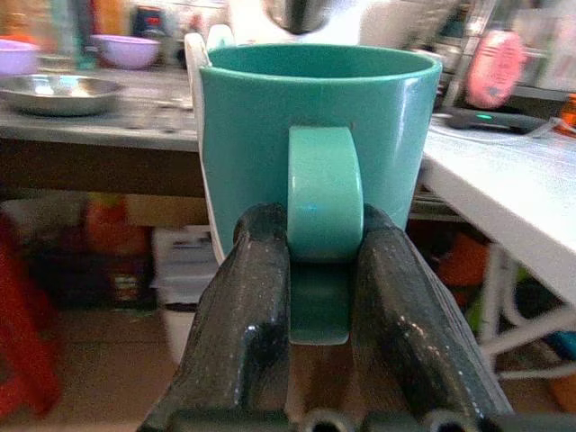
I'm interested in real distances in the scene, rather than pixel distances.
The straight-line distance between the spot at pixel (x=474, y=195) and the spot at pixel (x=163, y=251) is 86.9 centimeters.
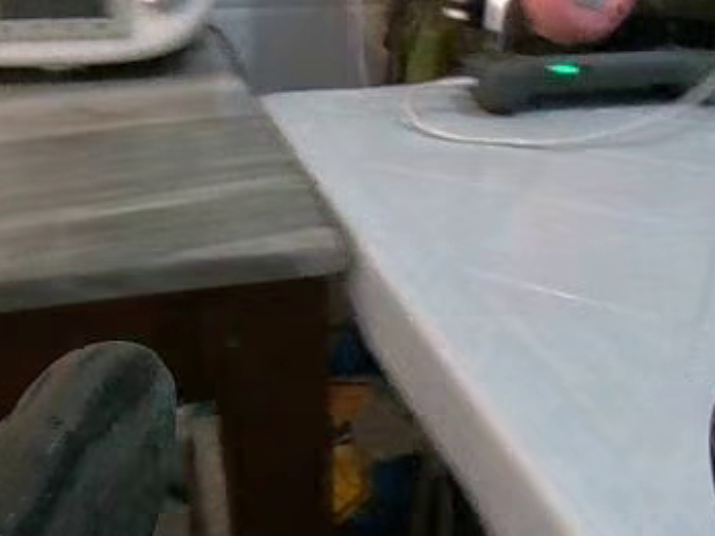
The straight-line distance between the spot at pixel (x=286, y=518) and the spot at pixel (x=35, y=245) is 21.1 centimeters.
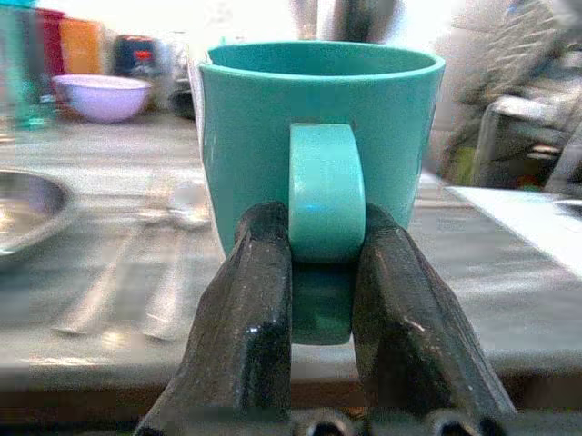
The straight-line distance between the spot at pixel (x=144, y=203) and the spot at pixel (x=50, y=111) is 37.4 centimeters.
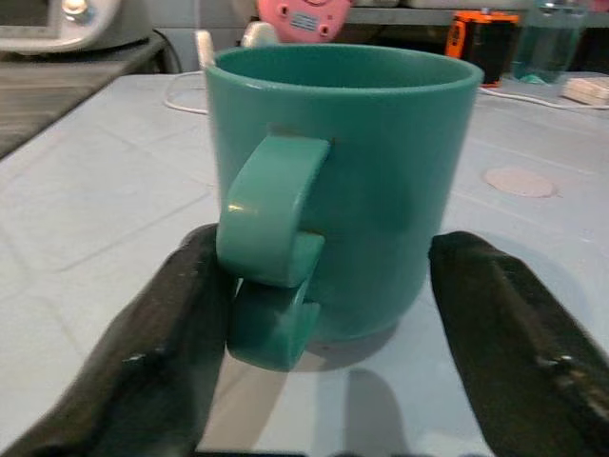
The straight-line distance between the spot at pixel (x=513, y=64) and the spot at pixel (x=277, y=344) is 63.0 centimeters.
